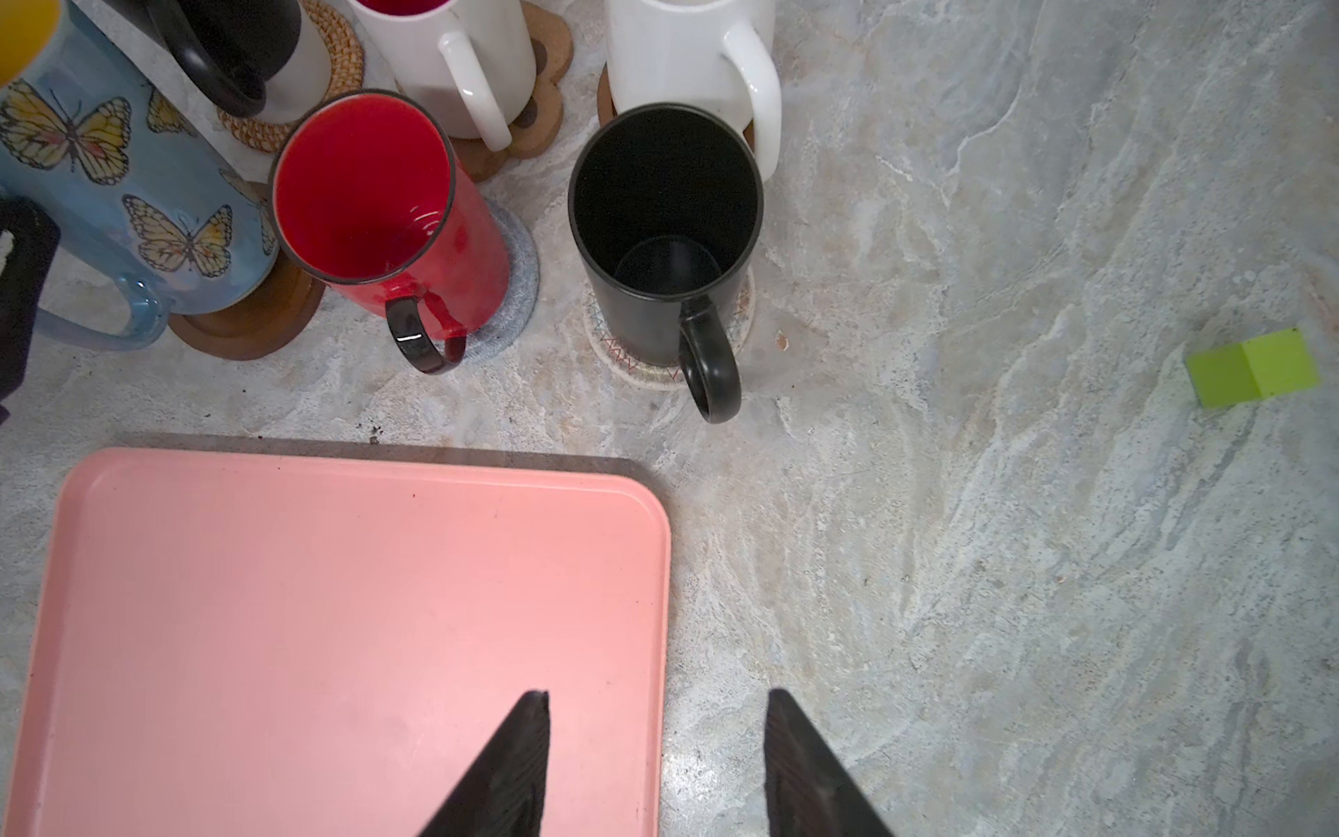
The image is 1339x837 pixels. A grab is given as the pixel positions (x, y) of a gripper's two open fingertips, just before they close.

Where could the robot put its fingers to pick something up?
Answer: [[378, 333], [500, 197]]

